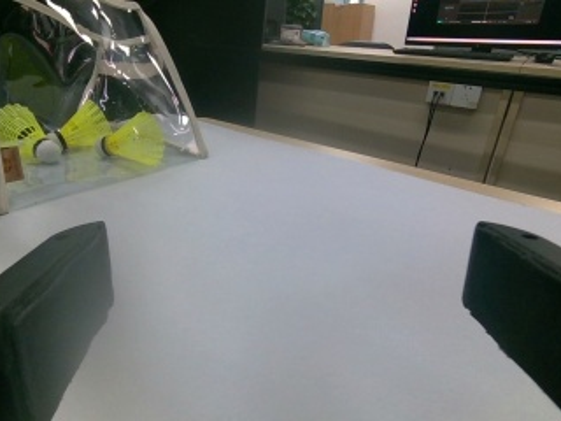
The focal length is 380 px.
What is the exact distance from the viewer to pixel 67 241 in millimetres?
73

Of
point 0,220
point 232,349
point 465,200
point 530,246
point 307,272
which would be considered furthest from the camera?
point 465,200

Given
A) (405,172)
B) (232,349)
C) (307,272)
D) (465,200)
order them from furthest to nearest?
(405,172)
(465,200)
(307,272)
(232,349)

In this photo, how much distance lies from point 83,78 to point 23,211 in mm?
185

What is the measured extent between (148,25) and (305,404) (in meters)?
0.453

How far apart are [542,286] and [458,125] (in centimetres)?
143.6

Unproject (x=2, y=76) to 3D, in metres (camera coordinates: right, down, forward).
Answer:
(-0.293, -0.142, 0.379)

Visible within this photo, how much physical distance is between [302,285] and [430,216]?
17.6 cm

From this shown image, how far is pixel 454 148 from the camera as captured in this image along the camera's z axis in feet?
4.549

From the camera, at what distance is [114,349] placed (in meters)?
0.199

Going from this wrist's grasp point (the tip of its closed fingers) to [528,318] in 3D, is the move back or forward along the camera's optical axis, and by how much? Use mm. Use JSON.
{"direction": "back", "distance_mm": 40}

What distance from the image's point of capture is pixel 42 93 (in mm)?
410

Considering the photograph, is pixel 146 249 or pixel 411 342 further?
pixel 146 249

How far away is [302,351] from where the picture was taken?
8.28 inches

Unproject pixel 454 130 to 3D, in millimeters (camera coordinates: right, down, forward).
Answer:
(603, -278, 1367)

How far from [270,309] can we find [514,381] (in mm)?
134

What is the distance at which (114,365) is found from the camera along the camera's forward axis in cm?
19.0

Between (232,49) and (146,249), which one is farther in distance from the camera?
(232,49)

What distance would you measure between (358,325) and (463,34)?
1.658m

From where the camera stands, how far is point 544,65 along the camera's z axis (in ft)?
3.953

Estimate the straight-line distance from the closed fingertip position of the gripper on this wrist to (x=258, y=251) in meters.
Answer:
0.189

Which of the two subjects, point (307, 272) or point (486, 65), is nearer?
point (307, 272)

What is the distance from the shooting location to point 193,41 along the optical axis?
3.707 feet

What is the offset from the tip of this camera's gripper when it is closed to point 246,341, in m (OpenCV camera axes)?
(-0.020, 0.067, 0.101)

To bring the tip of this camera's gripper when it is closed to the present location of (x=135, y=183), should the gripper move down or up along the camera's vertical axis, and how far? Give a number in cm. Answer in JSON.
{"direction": "up", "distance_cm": 3.6}

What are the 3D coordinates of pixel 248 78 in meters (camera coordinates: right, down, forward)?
(-0.111, -0.445, 1.276)

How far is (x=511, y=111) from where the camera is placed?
4.135 ft
